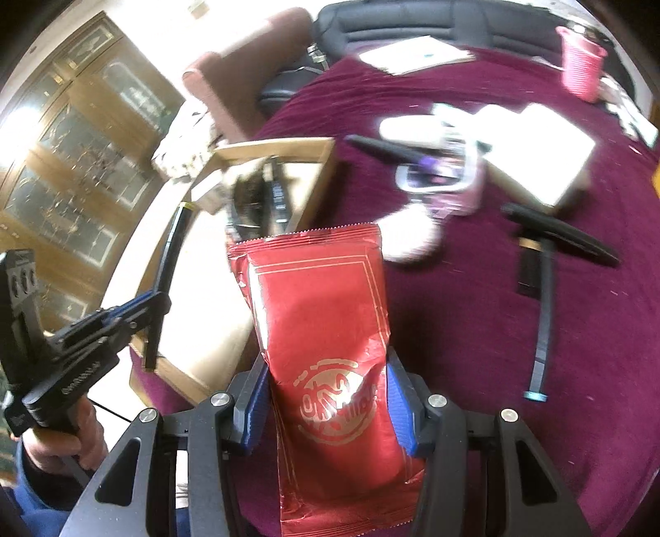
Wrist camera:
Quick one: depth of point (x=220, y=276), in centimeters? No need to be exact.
Somewhere near 28cm.
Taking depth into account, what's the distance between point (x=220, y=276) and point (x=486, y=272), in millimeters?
About 274mm, straight-line.
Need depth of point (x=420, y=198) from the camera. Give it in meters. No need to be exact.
It's 0.21m away.
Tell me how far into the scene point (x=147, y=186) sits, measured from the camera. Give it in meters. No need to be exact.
About 2.30m.
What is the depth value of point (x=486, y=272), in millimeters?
It's roughly 184mm from the lens.
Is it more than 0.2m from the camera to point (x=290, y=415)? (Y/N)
N
